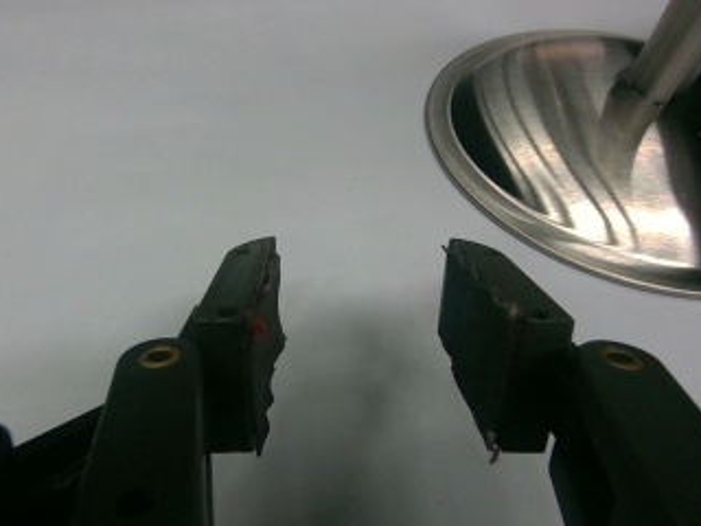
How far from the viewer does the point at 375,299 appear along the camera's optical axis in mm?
136

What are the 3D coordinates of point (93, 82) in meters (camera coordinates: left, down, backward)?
(0.110, -0.078, -0.196)

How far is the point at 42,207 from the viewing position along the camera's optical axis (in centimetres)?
15.2

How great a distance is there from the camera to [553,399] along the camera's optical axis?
7.4 cm

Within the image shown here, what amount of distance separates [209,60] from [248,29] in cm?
3.1

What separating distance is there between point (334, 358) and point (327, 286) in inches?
0.90

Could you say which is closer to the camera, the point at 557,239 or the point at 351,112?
the point at 557,239

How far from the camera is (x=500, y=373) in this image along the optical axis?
77 mm

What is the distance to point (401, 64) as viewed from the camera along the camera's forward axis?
21.1 centimetres

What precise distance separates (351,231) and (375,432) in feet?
0.21

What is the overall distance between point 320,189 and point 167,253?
0.179 feet

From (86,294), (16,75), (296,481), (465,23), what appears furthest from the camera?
(465,23)

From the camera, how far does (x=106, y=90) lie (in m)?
0.19

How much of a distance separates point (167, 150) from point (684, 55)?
17.2cm

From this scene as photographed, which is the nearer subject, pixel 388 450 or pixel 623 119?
pixel 388 450

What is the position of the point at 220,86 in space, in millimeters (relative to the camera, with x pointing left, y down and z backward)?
(55, -74, -197)

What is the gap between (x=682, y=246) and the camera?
14.9 cm

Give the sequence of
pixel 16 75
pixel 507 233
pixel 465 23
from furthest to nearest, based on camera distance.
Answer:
pixel 465 23, pixel 16 75, pixel 507 233

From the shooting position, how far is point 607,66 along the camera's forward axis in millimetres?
204

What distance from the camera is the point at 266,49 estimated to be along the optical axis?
21.5cm

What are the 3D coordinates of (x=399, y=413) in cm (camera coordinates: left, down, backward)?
(-1.2, 3.7, -11.7)

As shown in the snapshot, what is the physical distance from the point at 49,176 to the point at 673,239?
0.676 ft

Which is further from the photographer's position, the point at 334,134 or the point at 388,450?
the point at 334,134
